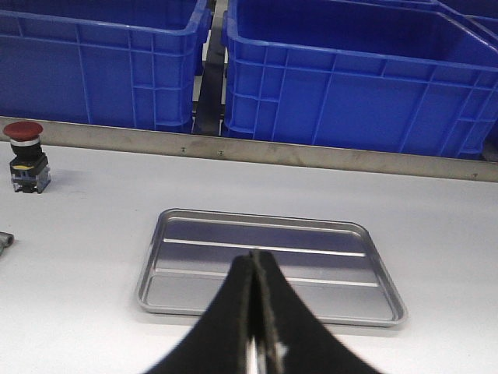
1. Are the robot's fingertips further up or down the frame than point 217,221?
In the frame, the robot's fingertips appear further down.
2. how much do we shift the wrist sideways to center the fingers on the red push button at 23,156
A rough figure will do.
Just about 25 centimeters left.
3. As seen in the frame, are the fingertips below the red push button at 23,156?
Yes.
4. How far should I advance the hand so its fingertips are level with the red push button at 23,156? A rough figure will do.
Something like 31 centimeters.
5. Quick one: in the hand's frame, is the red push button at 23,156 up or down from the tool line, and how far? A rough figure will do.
Move 6 centimeters down.
